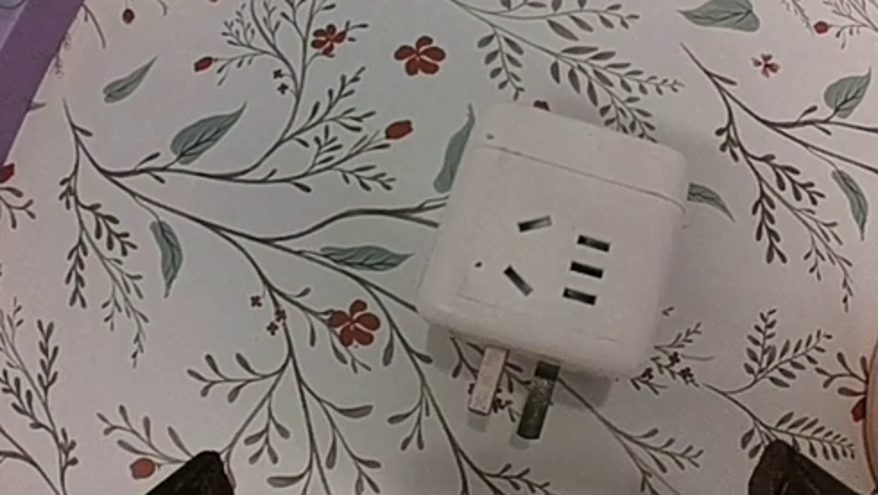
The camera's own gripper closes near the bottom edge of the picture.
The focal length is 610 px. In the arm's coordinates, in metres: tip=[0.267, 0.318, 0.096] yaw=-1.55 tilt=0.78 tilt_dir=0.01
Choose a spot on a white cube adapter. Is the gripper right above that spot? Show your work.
White cube adapter: pixel (556, 250)
Spot straight below the gripper: (486, 444)
Offset right in the image ~ 0.016 m
Offset up in the image ~ 0.049 m
Image right, in the arm's axes = (cos(yaw), sin(yaw)) = (cos(-1.55), sin(-1.55)) = (0.021, -1.000)
Image up, in the arm's axes = (-sin(yaw), cos(yaw)) = (1.000, 0.021)
Move = offset right * image right + offset up * image up = 0.016 * (0.021, -1.000) + 0.049 * (1.000, 0.021) = (0.049, -0.015) m
New position = tip + move = (0.267, 0.318) + (0.049, -0.015) = (0.316, 0.303) m
Distance to move = sqrt(0.049**2 + (-0.015)**2) = 0.051 m
Lined up (within 0.02 m)? 0.051 >= 0.02, so no
